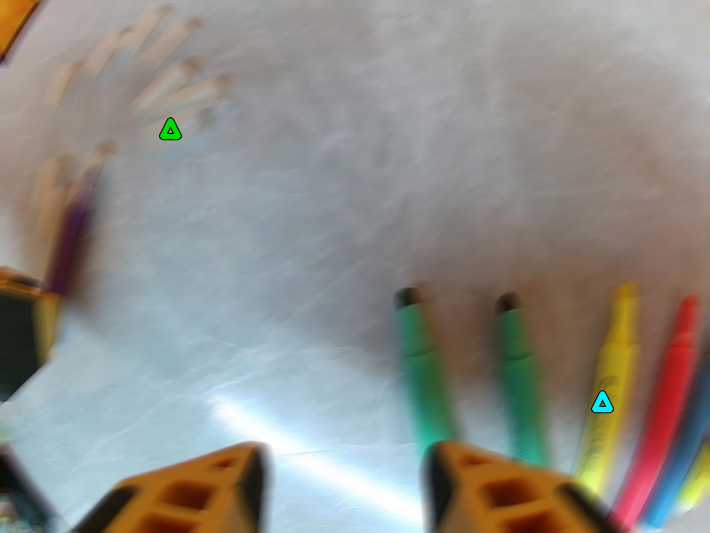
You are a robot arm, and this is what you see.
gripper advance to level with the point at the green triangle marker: 15.3 centimeters.
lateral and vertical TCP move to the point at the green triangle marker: 9.5 centimeters left, 5.4 centimeters up.
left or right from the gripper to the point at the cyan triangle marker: Right.
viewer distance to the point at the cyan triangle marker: 12.7 centimeters.
